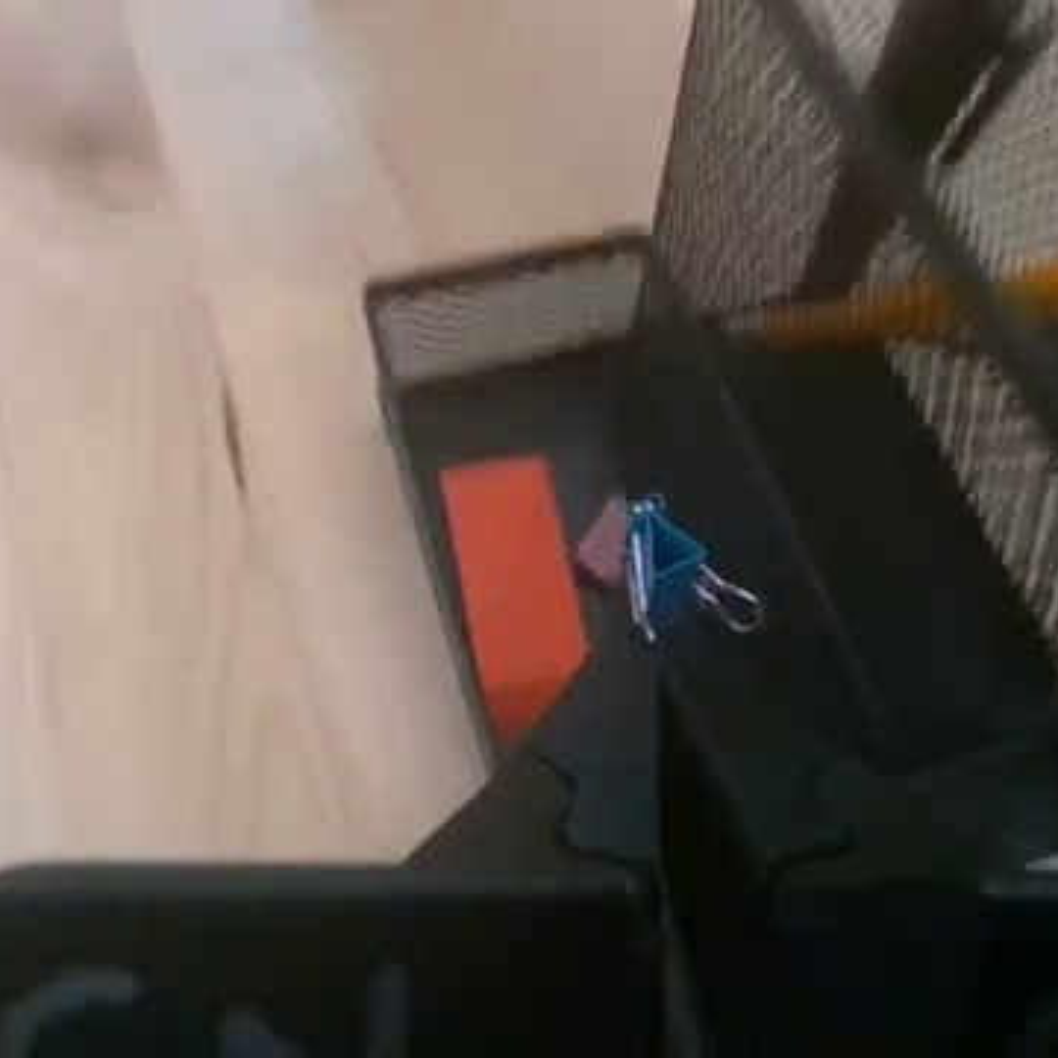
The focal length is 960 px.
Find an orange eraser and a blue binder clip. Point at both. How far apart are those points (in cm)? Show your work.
Orange eraser: pixel (506, 583), depth ≈ 17.1 cm
Blue binder clip: pixel (677, 568), depth ≈ 17.1 cm
Difference across the image ≈ 3.0 cm
Depth difference = 17.1 - 17.1 = 0.0 cm
Straight-line distance = sqrt(difference across the image^2 + depth difference^2) = sqrt(3.0^2 + 0.0^2) = 3.0 cm
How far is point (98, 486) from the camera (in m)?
0.19
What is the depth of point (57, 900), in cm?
3.5
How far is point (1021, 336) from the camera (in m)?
0.09
